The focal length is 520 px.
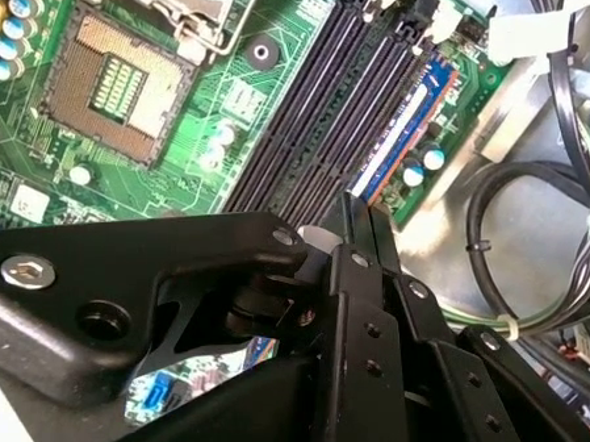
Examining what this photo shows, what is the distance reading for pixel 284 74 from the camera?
0.620 feet

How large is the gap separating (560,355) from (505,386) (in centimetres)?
10.7

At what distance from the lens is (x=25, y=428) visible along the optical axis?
6.3cm

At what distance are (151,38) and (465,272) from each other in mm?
164

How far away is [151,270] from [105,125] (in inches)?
4.99

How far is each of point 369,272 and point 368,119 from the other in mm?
88

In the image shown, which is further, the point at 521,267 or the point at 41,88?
the point at 521,267

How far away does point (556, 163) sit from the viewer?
0.21 m

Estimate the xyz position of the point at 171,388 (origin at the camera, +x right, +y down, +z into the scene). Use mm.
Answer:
(-57, 78, 243)

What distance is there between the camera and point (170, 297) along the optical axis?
8.8 cm

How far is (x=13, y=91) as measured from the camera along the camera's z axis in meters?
0.19

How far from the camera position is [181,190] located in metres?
0.21

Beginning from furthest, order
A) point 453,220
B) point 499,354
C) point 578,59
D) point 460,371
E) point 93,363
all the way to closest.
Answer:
point 453,220, point 578,59, point 499,354, point 460,371, point 93,363

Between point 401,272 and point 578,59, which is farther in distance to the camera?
point 578,59

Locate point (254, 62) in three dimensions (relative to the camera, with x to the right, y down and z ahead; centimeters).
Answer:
(-1.4, -5.5, 18.6)

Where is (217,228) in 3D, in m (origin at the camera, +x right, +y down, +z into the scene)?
(-0.015, 0.001, 0.104)

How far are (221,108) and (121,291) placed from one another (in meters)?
0.13

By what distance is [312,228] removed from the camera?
13.4 cm

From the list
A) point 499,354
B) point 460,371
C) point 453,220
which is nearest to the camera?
point 460,371

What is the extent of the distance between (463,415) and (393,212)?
0.13 meters

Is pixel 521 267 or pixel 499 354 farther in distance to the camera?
pixel 521 267

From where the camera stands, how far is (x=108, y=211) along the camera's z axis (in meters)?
0.21

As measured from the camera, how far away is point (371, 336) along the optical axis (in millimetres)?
92
